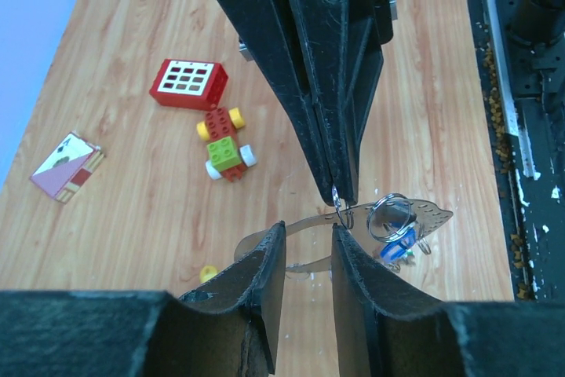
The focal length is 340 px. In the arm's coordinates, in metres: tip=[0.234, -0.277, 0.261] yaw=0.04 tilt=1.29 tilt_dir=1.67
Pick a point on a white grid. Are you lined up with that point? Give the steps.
White grid: pixel (187, 75)
Going straight down, the gripper lands at: (359, 292)
Gap right in the image ≈ -0.228 m
Gap up in the image ≈ 0.300 m
Image right, in the arm's axes = (cos(yaw), sin(yaw)) = (cos(0.04), sin(0.04)) = (0.999, 0.040)
Image up, in the arm's axes = (-sin(yaw), cos(yaw)) = (-0.040, 0.999)
Move = gap right × image right + gap up × image up = -0.228 × (0.999, 0.040) + 0.300 × (-0.040, 0.999) = (-0.240, 0.291) m
Goal = tip + move = (0.234, -0.277) + (-0.240, 0.291) = (-0.006, 0.014) m
Length of the move = √((-0.240)² + 0.291²) = 0.377 m
Lined up (within 0.02 m)? 0.377 ≥ 0.02, so no
